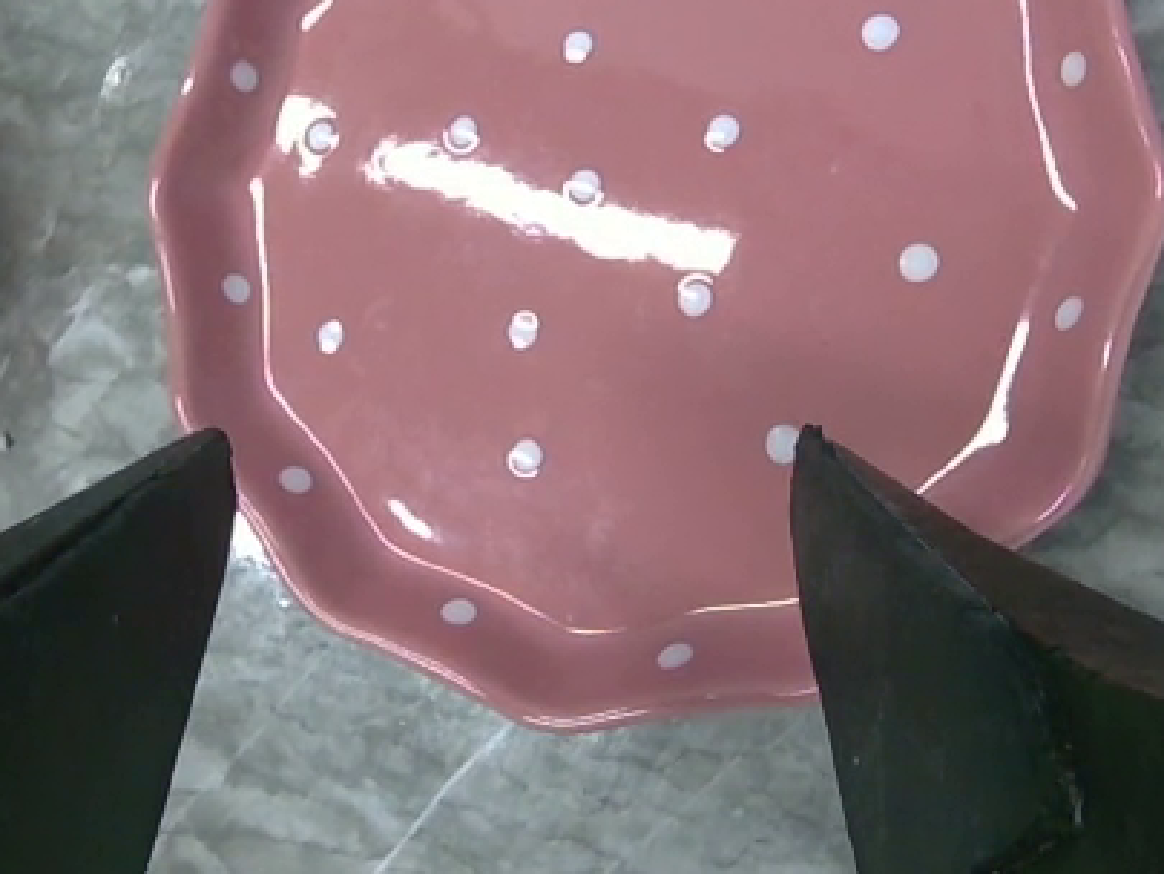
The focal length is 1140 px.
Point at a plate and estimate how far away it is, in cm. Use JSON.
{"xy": [665, 12], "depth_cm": 22.5}
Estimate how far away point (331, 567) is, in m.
0.227
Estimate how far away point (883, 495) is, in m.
0.116
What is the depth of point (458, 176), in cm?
23.7
